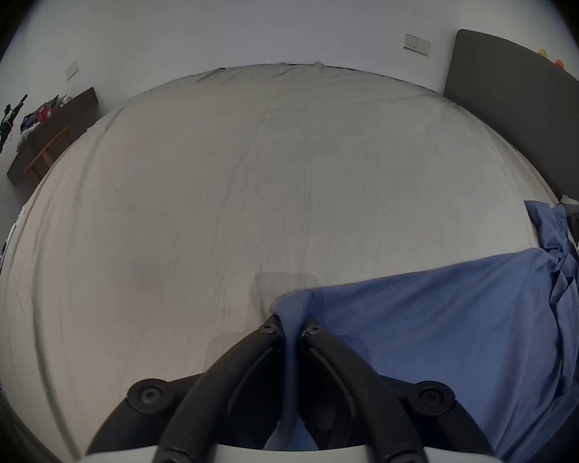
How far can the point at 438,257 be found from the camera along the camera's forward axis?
0.126 metres

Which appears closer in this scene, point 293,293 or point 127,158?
point 293,293

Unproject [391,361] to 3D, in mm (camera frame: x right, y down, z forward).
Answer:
(61, 79, 90)

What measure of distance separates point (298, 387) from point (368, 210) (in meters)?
0.140

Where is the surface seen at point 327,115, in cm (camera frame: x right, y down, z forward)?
(6.3, -19.3, 28.1)

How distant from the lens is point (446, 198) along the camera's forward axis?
167 mm

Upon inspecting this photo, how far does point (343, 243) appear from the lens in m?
0.136

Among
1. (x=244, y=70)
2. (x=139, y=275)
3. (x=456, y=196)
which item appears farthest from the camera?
(x=244, y=70)

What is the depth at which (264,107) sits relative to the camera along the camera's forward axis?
304mm

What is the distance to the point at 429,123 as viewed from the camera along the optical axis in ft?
1.009

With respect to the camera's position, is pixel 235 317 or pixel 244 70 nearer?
pixel 235 317

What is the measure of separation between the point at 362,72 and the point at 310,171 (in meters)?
0.954

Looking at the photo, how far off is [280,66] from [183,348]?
3.272 ft

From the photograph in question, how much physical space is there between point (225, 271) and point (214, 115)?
1.002 feet

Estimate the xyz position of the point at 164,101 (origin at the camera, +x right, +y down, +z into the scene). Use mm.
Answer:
(-395, -412, 440)

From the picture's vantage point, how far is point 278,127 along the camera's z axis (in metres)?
0.248

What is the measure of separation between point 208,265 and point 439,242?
0.186 meters

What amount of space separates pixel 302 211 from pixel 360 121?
0.735 ft

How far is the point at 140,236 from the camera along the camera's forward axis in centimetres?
14.0

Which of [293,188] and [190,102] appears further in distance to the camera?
[190,102]

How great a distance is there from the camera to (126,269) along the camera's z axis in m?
0.121

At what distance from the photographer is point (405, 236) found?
0.456ft

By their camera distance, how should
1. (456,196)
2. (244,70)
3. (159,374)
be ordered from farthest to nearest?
(244,70) > (456,196) > (159,374)
